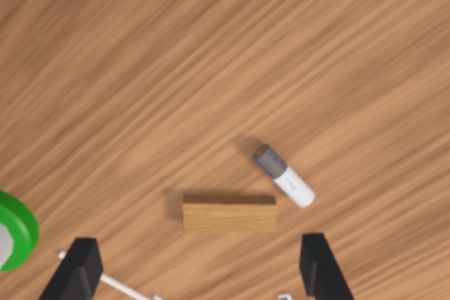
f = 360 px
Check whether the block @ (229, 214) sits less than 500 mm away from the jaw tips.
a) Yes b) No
a
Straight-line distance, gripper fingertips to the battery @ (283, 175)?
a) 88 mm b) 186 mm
b
